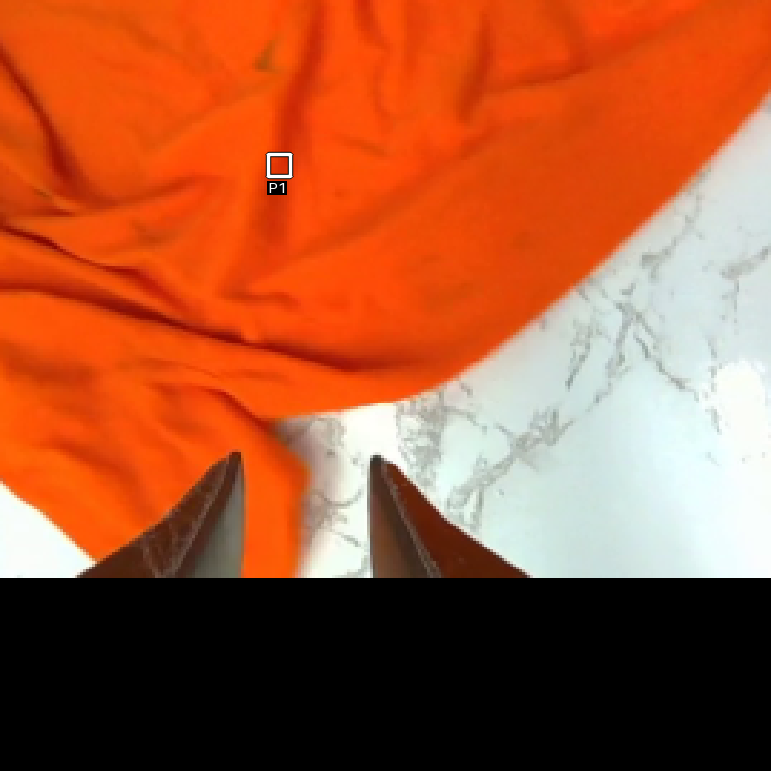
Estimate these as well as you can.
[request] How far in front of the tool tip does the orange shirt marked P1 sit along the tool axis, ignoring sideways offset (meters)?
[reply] 0.191
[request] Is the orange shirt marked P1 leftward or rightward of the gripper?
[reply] left
